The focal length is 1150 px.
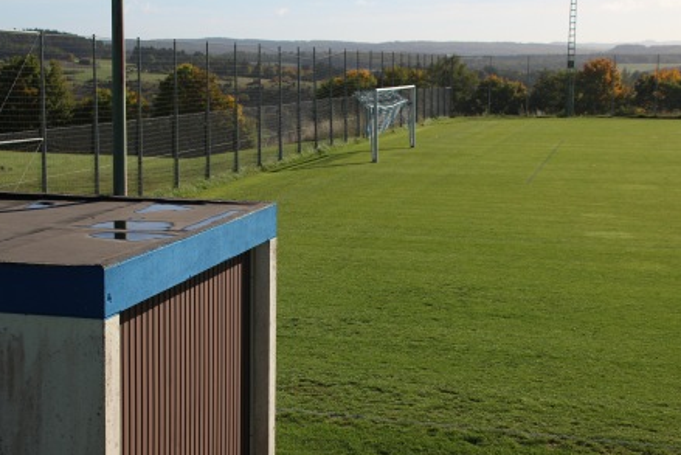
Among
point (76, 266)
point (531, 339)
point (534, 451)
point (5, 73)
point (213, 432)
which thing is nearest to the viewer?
point (76, 266)

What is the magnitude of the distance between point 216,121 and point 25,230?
18296 millimetres

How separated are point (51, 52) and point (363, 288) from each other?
613 centimetres

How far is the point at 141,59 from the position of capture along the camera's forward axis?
20458mm

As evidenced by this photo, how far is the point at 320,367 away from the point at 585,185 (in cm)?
1539

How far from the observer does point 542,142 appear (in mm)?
36656

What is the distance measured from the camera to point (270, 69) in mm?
30047

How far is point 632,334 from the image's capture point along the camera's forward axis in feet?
36.1

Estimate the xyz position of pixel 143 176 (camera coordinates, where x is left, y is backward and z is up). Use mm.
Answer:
(3651, -21191, 948)

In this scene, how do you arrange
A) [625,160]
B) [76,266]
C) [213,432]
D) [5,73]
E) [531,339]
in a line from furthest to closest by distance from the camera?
[625,160] > [5,73] > [531,339] > [213,432] > [76,266]

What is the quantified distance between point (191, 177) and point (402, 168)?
250 inches

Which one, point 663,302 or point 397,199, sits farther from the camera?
point 397,199

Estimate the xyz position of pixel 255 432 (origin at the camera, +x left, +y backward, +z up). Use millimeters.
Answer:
(504, -6812, -1209)

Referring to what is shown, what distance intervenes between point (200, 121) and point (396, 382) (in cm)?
1493

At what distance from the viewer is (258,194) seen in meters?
21.5

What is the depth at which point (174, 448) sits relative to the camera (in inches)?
228

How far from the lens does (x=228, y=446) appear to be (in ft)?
21.5

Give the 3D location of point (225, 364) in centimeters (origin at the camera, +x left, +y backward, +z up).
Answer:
(65, -647, -77)

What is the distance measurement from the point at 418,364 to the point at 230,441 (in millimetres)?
3471

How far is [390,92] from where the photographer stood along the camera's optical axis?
116 feet

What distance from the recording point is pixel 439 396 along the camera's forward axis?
8894mm

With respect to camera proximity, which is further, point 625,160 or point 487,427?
point 625,160

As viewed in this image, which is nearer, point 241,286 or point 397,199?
point 241,286
